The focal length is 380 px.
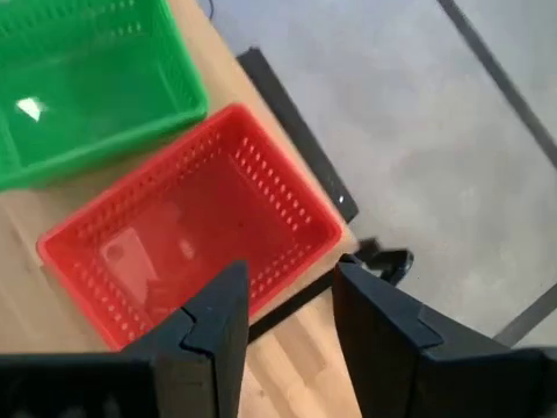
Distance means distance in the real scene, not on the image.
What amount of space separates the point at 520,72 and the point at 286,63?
41.31 inches

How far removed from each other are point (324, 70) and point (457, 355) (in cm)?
155.1

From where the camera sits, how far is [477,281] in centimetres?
147.3

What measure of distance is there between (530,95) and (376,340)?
1.994 meters

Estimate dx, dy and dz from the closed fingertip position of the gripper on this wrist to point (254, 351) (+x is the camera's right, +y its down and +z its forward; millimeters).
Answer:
(-33, 146, 324)

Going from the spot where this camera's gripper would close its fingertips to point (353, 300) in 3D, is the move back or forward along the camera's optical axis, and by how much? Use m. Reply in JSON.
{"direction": "back", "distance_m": 0.022}

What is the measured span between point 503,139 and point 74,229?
1765mm

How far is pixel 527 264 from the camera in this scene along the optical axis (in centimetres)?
153.2

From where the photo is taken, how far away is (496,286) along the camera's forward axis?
1486 mm

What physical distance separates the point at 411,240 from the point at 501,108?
729 millimetres

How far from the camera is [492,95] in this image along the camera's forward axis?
1.638 metres

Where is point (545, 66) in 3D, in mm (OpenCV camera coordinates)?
(1181, -630, 1721)

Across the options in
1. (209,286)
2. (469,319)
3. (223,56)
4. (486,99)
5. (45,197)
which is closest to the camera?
(209,286)

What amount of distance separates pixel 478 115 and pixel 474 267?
0.633 meters

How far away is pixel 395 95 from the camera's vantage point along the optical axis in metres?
1.540

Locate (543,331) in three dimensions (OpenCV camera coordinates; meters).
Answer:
(1.017, 0.472, 1.489)

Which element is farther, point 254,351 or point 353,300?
point 254,351

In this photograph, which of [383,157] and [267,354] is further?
[383,157]

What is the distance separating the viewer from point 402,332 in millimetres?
67

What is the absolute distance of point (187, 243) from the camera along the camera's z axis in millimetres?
308

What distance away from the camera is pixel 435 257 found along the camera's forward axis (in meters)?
1.454

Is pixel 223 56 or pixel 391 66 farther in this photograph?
pixel 391 66

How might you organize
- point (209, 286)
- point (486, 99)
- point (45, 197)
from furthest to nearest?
point (486, 99) → point (45, 197) → point (209, 286)

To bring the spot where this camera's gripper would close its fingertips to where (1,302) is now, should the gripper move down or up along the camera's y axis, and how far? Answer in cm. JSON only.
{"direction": "down", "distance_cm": 8.2}

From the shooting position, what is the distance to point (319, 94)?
1.470 meters

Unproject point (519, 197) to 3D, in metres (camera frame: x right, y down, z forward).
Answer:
(0.978, -0.045, 1.578)

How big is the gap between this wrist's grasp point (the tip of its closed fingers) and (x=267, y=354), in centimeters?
36.1
